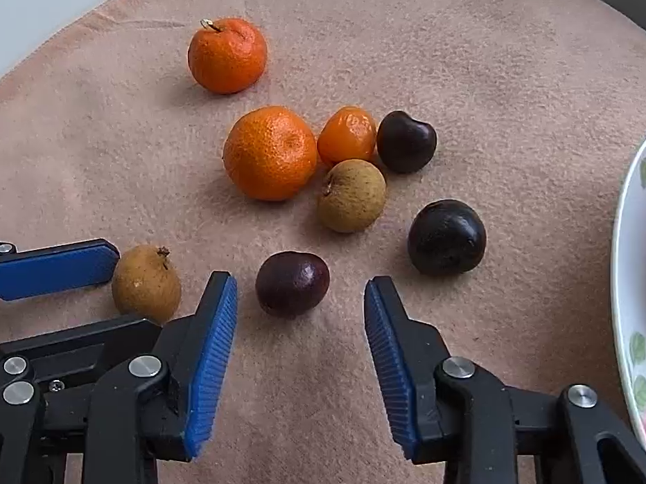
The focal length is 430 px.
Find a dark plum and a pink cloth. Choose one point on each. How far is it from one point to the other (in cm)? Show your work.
Dark plum: pixel (292, 283), depth ≈ 12.9 cm
Pink cloth: pixel (502, 19), depth ≈ 21.4 cm
Gap in the image plane ≈ 17.3 cm
Depth gap = 21.4 − 12.9 = 8.5 cm
Distance = √(gap in the image plane² + depth gap²) = √(17.3² + 8.5²) = 19.3 cm
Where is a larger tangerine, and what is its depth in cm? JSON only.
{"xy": [269, 151], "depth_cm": 15.5}
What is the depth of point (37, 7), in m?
0.258
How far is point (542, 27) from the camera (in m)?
0.203
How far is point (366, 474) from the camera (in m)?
0.104
